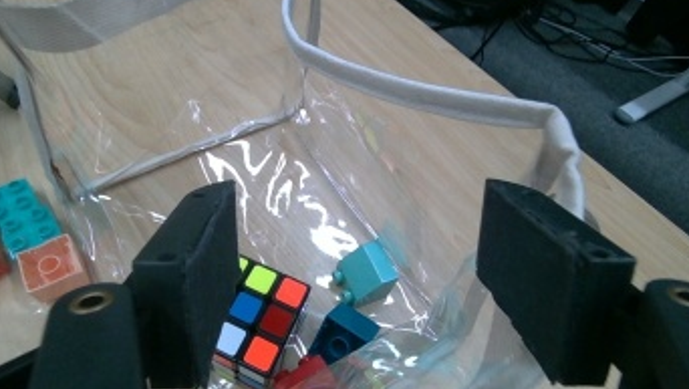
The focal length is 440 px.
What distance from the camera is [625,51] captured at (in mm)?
1709

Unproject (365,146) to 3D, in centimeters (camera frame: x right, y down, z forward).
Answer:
(1.9, -4.4, 39.8)

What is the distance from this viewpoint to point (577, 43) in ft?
5.590

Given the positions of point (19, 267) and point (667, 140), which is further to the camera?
point (667, 140)

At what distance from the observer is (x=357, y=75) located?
0.155m

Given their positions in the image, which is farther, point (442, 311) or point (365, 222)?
point (365, 222)

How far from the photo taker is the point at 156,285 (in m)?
0.066

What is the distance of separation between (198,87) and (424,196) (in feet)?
0.760

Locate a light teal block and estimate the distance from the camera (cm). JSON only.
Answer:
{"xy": [371, 271], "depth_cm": 29.6}

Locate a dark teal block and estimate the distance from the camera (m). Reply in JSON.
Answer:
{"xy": [345, 333], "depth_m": 0.272}

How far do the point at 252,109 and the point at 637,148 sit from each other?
142.5cm

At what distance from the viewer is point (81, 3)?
0.639 ft

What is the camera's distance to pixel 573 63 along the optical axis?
1.627m

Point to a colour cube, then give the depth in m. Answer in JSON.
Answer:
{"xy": [258, 325], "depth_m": 0.235}

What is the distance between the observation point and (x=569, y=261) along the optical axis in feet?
0.234

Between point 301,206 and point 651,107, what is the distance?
1.585m

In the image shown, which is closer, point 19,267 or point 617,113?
point 19,267

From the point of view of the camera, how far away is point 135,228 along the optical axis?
31.6 cm

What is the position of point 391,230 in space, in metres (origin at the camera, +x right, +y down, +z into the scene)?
(0.037, 0.028, 0.352)

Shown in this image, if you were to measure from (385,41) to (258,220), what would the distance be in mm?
271
